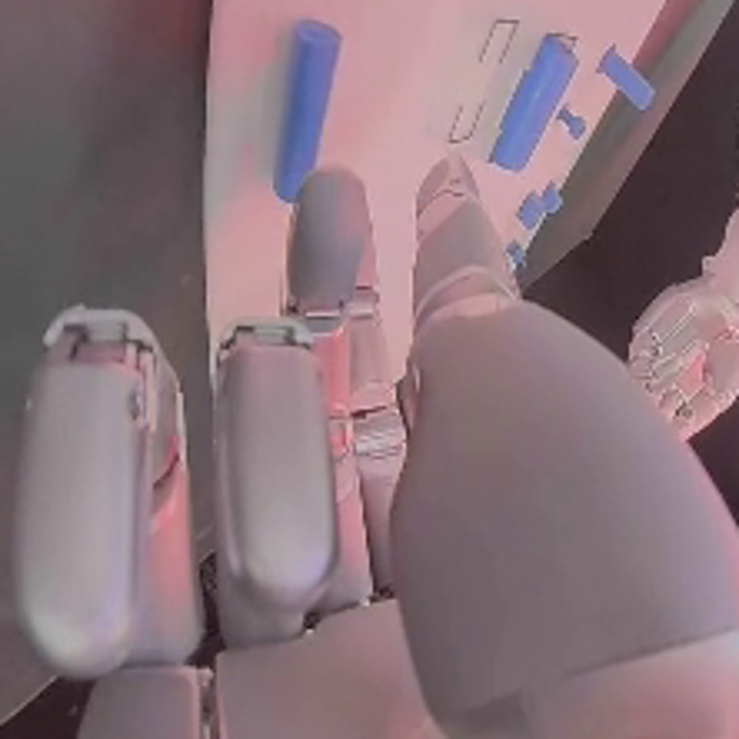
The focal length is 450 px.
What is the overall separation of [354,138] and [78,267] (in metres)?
0.108

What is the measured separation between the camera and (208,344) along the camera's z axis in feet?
0.665

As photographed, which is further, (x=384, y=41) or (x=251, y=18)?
(x=384, y=41)

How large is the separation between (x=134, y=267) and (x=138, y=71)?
0.058 meters

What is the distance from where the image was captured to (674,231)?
2.208 feet

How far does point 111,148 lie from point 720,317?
0.448 meters

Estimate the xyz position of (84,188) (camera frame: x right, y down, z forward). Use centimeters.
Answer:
(-8.3, -3.9, 11.3)

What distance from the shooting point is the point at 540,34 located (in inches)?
6.98

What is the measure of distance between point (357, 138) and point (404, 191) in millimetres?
54

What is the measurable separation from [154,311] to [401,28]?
0.125 metres

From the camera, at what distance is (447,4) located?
0.486ft

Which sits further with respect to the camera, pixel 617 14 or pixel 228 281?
pixel 617 14

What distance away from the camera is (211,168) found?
0.447 ft

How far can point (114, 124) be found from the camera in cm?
10.8

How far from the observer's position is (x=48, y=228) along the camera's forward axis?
11.2cm

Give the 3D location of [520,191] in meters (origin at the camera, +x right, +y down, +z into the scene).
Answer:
(0.120, -0.114, 0.334)

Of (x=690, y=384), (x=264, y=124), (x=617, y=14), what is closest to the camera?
(x=264, y=124)

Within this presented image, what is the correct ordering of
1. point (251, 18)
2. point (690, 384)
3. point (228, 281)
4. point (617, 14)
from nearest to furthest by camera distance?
1. point (251, 18)
2. point (228, 281)
3. point (617, 14)
4. point (690, 384)

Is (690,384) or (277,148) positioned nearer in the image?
(277,148)

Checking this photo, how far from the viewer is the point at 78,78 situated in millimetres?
92

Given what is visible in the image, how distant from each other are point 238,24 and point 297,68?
20 millimetres

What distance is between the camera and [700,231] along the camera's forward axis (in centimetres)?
63.6

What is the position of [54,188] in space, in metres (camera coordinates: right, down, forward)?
(-0.088, -0.037, 0.106)
